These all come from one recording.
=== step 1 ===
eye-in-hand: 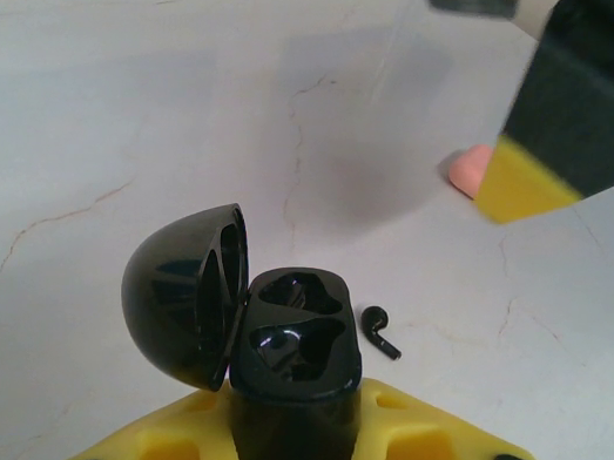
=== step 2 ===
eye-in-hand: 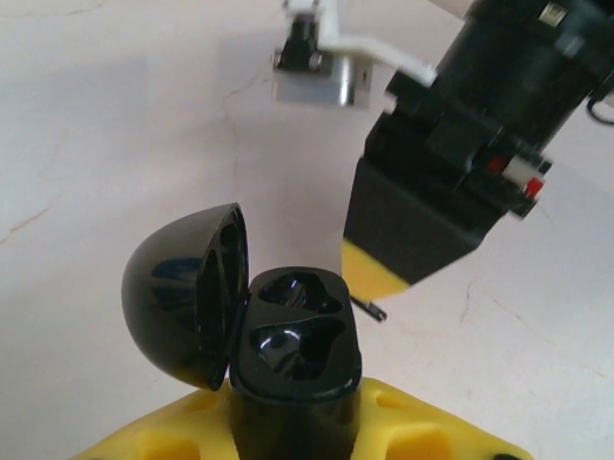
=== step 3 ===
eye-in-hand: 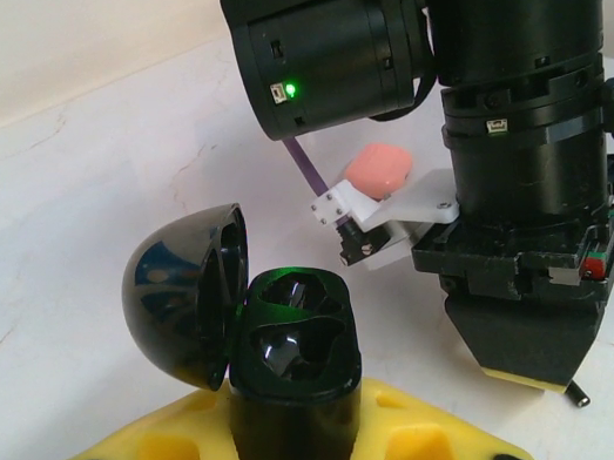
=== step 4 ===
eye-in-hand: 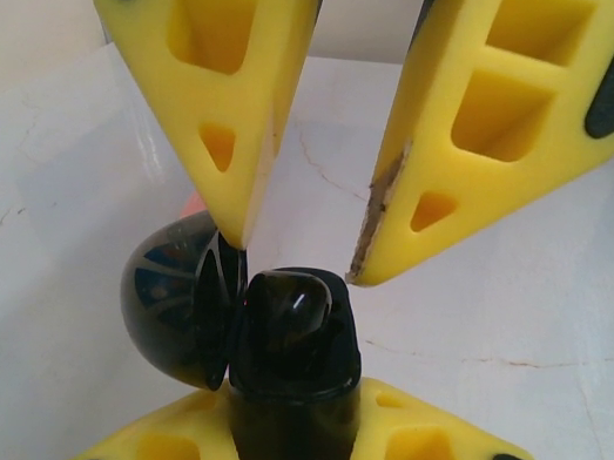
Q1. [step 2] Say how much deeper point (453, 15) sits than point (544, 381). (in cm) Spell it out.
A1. Forty-one centimetres.

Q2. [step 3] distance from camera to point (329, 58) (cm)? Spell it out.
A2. Sixteen centimetres.

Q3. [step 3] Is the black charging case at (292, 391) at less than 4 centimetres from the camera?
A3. No.

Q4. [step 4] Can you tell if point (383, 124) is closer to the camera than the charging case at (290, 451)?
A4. No.

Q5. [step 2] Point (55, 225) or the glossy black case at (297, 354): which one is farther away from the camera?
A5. Point (55, 225).

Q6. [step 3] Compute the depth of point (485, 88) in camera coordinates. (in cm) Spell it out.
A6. Sixteen centimetres.

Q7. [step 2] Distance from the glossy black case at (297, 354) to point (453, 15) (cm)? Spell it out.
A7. Seventy-two centimetres.

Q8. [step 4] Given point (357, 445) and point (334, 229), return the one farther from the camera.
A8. Point (334, 229).

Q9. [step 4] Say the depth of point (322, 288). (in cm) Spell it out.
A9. Seven centimetres.

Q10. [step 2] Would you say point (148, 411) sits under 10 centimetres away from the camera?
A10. No.

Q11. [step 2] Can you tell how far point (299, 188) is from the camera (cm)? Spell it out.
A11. Thirty-three centimetres.

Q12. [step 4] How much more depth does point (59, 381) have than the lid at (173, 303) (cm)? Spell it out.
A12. Seventeen centimetres.

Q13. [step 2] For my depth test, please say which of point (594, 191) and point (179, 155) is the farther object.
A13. Point (594, 191).

